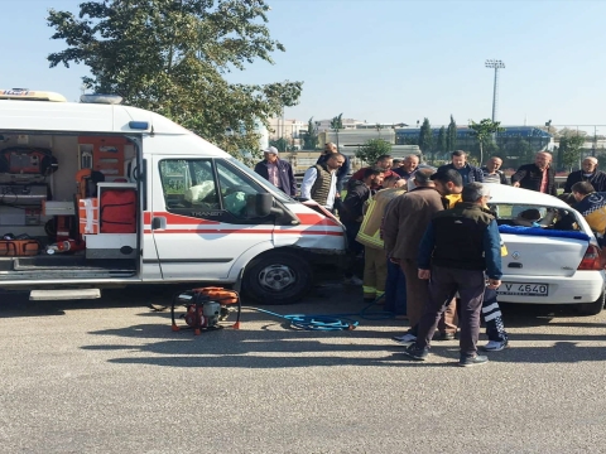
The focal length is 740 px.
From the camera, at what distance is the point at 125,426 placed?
4.94m

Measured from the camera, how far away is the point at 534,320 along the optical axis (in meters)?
8.15

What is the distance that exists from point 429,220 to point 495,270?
986 mm

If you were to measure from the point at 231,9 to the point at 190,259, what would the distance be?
15.5 metres

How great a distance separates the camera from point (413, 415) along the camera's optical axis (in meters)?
5.17

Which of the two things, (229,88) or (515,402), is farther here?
(229,88)

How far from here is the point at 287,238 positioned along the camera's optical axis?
8638mm

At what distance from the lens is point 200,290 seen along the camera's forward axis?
745cm

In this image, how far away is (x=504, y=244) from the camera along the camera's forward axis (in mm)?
7592

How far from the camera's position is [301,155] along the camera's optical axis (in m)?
53.7

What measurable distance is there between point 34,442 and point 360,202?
568 cm

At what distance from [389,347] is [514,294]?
1.60 m

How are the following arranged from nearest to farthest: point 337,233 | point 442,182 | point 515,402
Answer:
point 515,402 < point 442,182 < point 337,233

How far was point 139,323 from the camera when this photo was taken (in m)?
7.89

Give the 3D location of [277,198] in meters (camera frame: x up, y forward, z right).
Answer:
(0.33, 8.69, -0.30)

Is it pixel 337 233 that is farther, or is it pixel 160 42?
pixel 160 42

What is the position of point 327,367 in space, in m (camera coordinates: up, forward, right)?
(-1.19, 6.31, 0.21)

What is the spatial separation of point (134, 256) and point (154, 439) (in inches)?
171

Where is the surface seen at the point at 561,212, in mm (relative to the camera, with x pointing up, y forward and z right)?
(161, 8206, 2864)

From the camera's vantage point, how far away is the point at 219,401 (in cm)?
544

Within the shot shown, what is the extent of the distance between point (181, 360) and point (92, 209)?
3.05 m

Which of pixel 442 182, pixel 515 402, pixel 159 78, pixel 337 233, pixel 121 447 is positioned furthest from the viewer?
pixel 159 78

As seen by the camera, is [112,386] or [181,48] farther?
[181,48]
